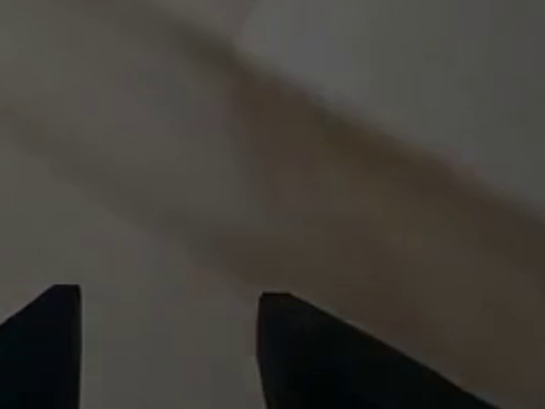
Of the spot at pixel (58, 396) and the spot at pixel (254, 323), the camera is closer to the spot at pixel (58, 396).
Of the spot at pixel (448, 43) and the spot at pixel (348, 376), the camera is closer to the spot at pixel (348, 376).
The spot at pixel (56, 16) appears at a camera distance of 6.9 inches.
Straight-line distance, the spot at pixel (348, 376) to the spot at pixel (461, 254): 3.6 inches.
The spot at pixel (243, 238) and the spot at pixel (254, 323) are 0.8 inches apart.
The spot at pixel (461, 254) lies at roughly 6.5 inches from the camera.
